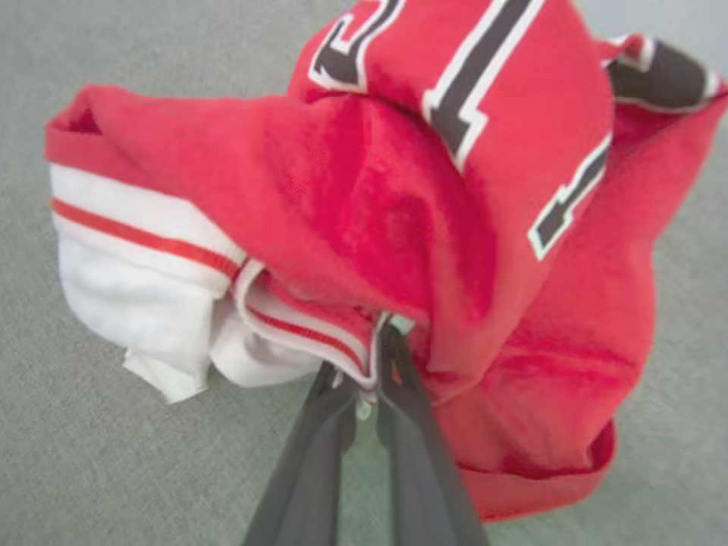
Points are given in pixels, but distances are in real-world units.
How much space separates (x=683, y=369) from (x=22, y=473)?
0.277 meters

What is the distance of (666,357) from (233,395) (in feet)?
0.581

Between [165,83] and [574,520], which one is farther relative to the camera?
[165,83]

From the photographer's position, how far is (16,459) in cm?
14.6

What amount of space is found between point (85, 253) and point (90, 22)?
0.906 feet

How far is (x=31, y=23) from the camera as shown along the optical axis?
0.271 m

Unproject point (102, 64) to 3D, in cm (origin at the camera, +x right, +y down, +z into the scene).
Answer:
(-16.7, -13.3, 24.0)

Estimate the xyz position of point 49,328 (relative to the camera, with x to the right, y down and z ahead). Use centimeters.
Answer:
(-14.7, 2.6, 16.8)

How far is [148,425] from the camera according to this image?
0.479ft

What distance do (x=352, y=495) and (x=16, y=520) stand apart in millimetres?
140

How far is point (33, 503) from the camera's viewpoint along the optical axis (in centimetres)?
13.8

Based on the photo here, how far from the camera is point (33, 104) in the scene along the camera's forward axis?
0.230 meters

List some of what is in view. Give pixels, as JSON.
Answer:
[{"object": "garment", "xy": [419, 227]}]

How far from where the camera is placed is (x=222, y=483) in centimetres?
13.5

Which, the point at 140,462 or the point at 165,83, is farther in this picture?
the point at 165,83

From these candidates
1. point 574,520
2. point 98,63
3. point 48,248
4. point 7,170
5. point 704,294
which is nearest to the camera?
point 574,520

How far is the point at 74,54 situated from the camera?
0.813 ft

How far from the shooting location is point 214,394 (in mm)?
148
